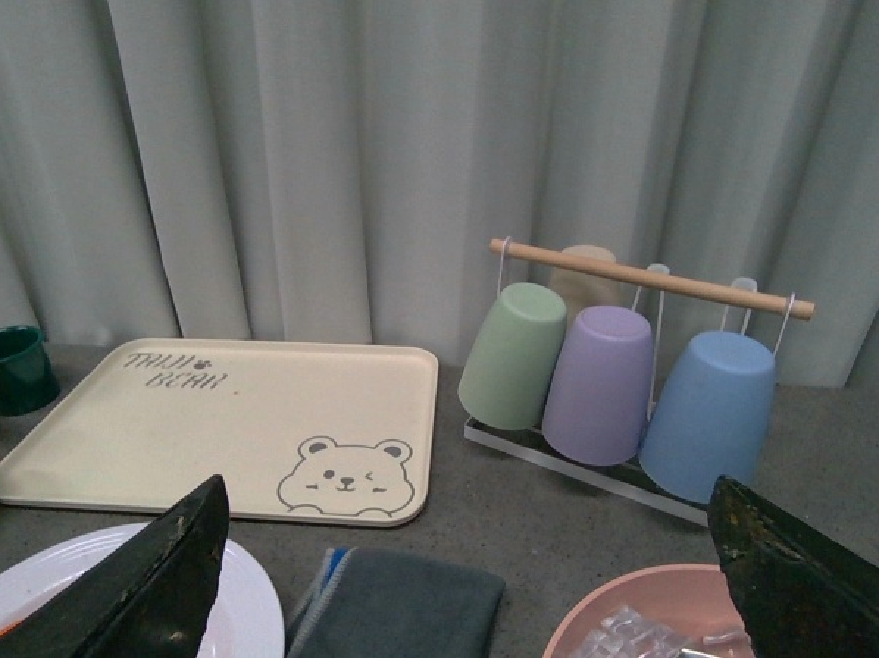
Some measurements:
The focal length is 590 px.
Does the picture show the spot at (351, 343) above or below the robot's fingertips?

The spot at (351, 343) appears above the robot's fingertips in the picture.

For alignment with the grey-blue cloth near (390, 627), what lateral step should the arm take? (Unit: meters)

That's 0.021 m to the left.

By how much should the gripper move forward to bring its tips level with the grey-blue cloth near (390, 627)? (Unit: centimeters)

16.0 cm ahead.

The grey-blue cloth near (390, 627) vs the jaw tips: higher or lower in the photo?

The grey-blue cloth near (390, 627) is lower in the photo.

